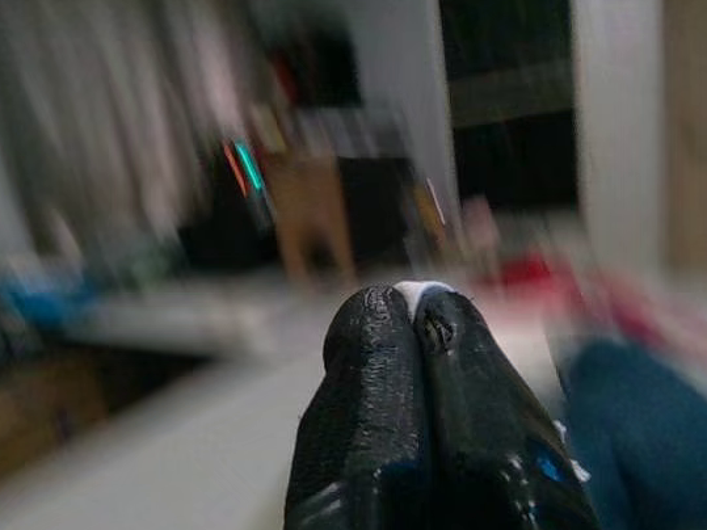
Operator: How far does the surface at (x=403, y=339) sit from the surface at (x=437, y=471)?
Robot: roughly 2.0 centimetres
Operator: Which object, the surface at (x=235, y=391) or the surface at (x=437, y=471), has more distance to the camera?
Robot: the surface at (x=235, y=391)
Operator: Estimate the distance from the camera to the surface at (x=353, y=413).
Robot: roughly 6.2 centimetres
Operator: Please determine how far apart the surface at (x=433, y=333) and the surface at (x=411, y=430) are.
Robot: roughly 1.9 centimetres
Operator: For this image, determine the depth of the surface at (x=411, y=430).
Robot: roughly 6.1 centimetres
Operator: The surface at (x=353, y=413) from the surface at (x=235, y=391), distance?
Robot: roughly 78.8 centimetres
